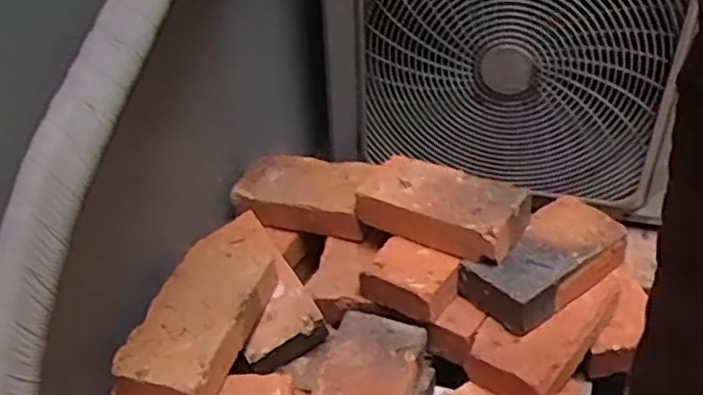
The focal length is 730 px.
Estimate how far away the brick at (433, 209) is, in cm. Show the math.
Endpoints: (357, 187), (522, 232)
True span ≈ 20.2 cm
Span in the image = √((522 − 357)² + (232 − 187)²) = 171 px
Depth = focal length × true span ÷ span in the image = 730 × 20.2 ÷ 171 = 86.2 cm
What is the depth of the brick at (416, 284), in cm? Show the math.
Endpoints: (369, 262), (455, 297)
True span ≈ 10.6 cm
Span in the image = √((455 − 369)² + (297 − 262)²) = 93 px
Depth = focal length × true span ÷ span in the image = 730 × 10.6 ÷ 93 = 83.2 cm
